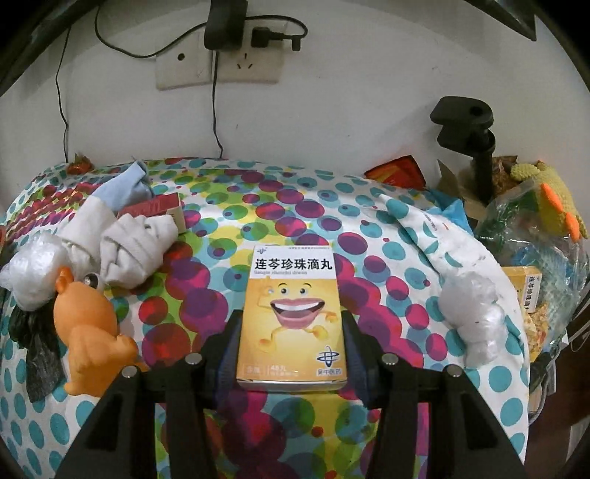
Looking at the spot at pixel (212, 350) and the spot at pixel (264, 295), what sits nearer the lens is the spot at pixel (212, 350).
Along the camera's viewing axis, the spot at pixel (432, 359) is 12.6 centimeters out.
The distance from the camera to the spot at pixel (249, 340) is 10.5 centimeters.
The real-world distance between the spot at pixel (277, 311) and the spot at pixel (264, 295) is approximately 1.2 centimeters.
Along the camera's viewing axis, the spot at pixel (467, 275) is 13.4 centimeters out.
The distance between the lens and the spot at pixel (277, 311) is 11.4 centimeters.
